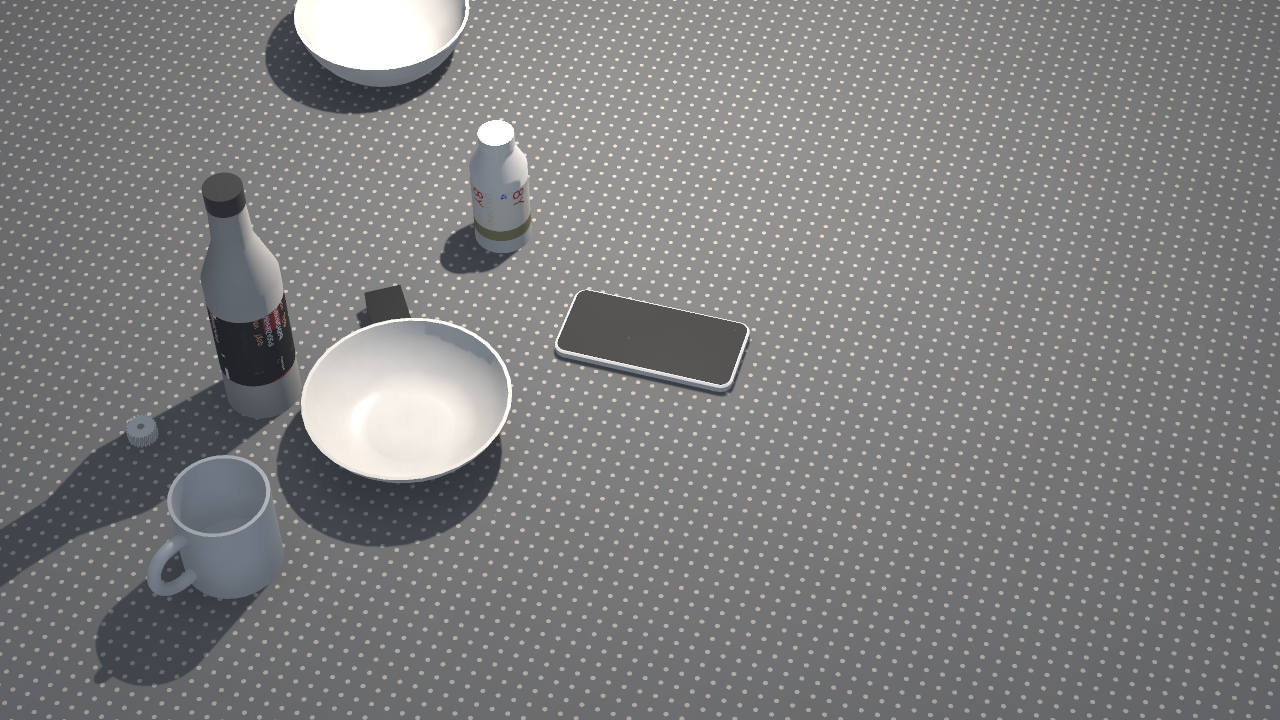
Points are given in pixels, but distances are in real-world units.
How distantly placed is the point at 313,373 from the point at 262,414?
0.06 meters

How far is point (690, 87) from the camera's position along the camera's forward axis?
6.764 feet

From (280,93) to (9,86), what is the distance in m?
0.25

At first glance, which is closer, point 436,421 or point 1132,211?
point 436,421

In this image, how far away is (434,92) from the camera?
2060mm

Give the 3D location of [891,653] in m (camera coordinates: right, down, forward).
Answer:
(0.184, 0.215, 1.664)

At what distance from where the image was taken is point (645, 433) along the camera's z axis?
1800 millimetres

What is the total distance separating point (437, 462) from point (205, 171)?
398 mm

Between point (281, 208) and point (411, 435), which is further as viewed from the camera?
point (281, 208)

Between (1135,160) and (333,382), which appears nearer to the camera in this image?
(333,382)

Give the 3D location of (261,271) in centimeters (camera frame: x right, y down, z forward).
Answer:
(-28.5, -6.7, 170.6)

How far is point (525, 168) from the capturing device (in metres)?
1.88

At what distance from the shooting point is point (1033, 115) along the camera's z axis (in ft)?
6.67

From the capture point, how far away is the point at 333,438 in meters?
1.78

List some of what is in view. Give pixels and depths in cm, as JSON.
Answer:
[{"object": "bottle", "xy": [500, 190], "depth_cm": 187.2}, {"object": "bowl", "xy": [380, 36], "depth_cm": 210.4}]

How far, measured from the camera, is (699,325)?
186.3cm

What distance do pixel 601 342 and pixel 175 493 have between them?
376mm

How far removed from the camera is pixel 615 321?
1.87m
